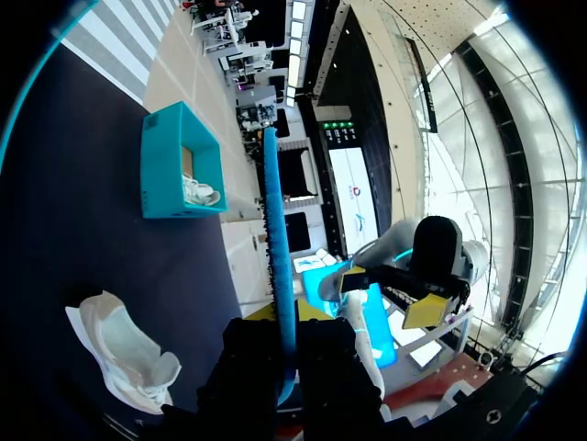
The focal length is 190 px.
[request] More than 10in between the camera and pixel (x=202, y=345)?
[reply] yes
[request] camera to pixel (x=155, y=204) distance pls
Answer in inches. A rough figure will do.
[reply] It's 15in away.
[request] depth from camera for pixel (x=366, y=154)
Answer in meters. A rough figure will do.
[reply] About 6.94m from the camera.
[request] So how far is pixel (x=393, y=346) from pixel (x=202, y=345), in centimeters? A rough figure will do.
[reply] approx 152cm
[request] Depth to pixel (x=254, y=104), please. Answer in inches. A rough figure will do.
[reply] Looks like 248in.
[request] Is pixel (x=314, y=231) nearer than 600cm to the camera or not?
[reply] no
